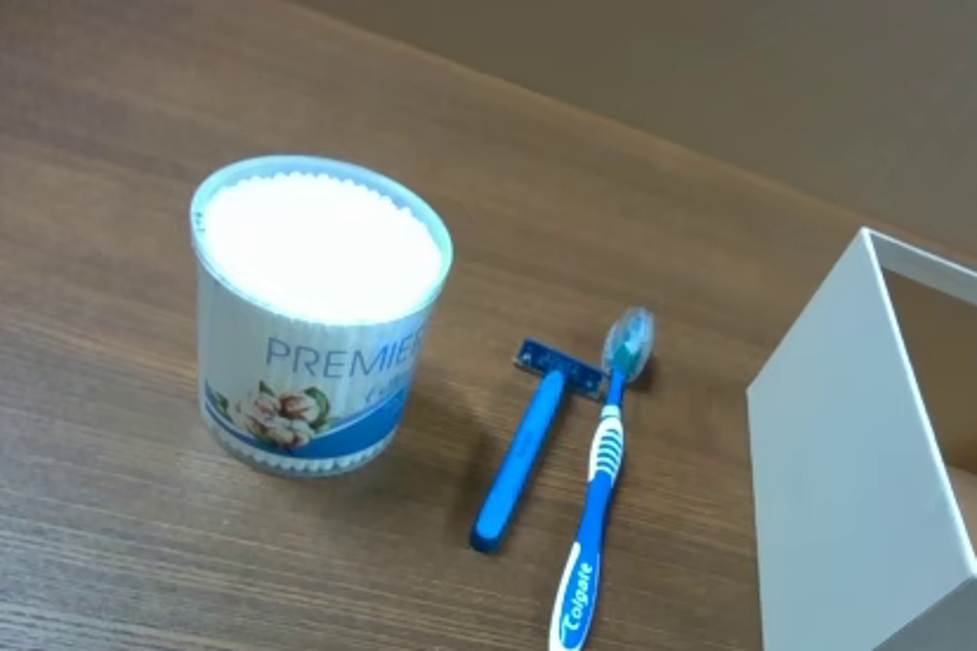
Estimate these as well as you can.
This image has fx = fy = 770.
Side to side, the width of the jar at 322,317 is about 7 cm.
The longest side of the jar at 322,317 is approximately 11 cm.
